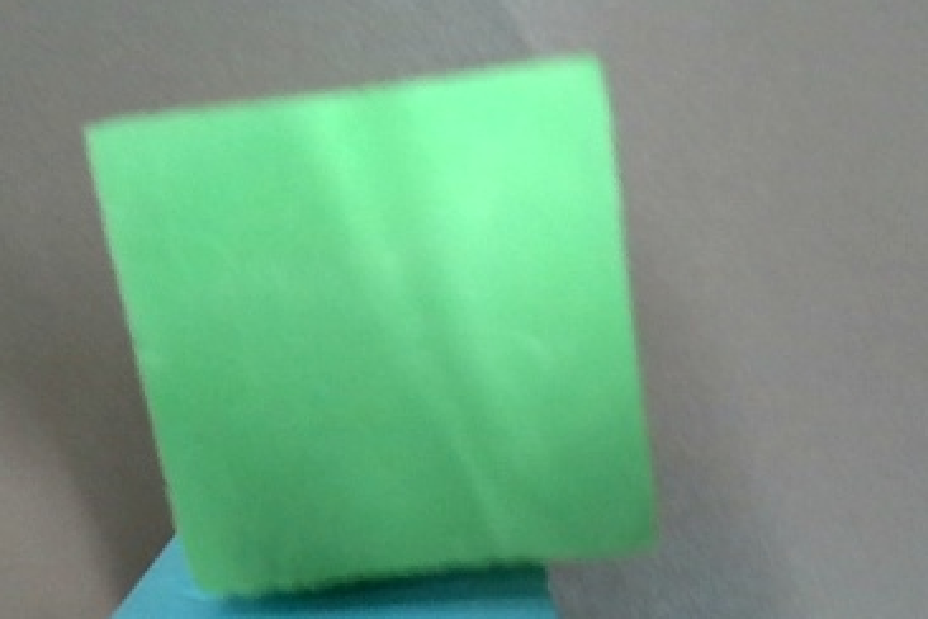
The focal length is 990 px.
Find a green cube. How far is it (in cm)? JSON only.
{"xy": [373, 285], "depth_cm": 11.6}
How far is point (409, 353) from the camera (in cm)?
11.7
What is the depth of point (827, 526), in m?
0.181
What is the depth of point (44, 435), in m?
0.182
